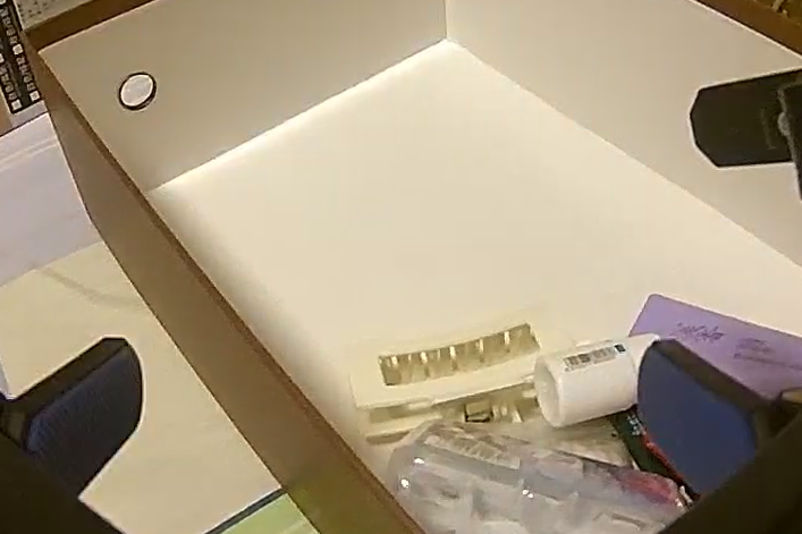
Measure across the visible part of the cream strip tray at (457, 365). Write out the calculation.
True size ~ 8.2 cm
Edge pixels: (352, 399), (569, 356)
Size in pixels = sqrt((569 - 352)**2 + (399 - 356)**2) = 221 px
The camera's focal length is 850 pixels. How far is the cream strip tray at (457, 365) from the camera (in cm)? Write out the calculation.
Depth = focal length * true size / size in pixels = 850 * 8.2 / 221 = 31.5 cm
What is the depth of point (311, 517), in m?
0.289
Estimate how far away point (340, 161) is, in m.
0.453
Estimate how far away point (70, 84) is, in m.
0.381
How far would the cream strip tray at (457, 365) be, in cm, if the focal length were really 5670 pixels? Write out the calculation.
Depth = focal length * true size / size in pixels = 5670 * 8.2 / 221 = 210.4 cm
